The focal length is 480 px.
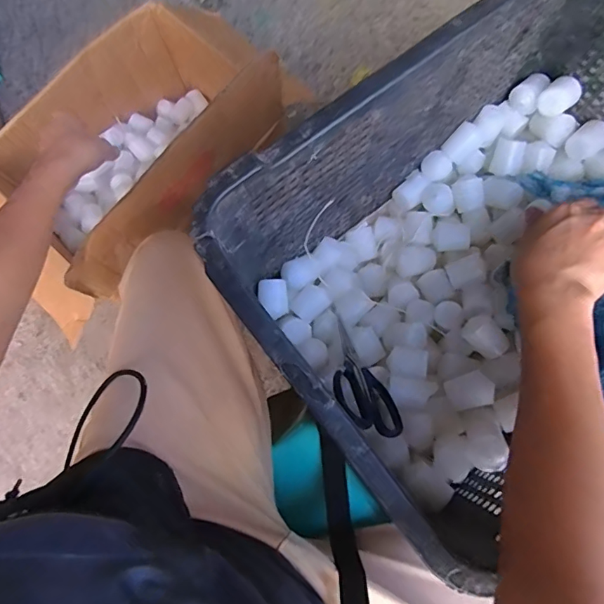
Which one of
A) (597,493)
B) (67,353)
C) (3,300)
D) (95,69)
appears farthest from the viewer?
(67,353)

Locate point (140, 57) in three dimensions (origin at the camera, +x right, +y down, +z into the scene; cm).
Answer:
(-30.5, -46.0, 90.0)

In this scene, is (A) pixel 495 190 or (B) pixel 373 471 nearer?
(B) pixel 373 471

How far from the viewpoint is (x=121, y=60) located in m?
0.879

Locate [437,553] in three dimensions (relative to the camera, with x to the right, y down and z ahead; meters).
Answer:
(0.088, 0.164, 0.312)

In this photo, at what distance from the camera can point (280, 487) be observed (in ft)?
1.684

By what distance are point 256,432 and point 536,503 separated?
0.964 feet

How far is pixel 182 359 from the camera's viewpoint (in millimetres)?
490

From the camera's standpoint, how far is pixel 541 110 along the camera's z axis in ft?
1.986

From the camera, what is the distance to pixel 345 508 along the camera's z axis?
493 mm

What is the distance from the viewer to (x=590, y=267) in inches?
14.92

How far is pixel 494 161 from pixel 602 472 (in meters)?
0.477

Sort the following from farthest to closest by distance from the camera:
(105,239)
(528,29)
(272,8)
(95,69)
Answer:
(272,8), (95,69), (105,239), (528,29)

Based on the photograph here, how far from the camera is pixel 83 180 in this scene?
0.856 meters

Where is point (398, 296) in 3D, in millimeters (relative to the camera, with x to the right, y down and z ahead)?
(125, -8, 617)

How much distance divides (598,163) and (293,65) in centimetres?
74.9

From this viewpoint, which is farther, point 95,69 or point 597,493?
point 95,69

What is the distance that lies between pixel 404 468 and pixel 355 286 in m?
0.229

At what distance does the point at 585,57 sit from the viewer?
56.5 centimetres

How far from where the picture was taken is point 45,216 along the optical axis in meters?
0.464

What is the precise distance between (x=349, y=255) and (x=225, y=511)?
0.367 meters

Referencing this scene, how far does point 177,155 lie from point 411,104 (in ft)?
0.965

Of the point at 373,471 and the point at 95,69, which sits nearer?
the point at 373,471
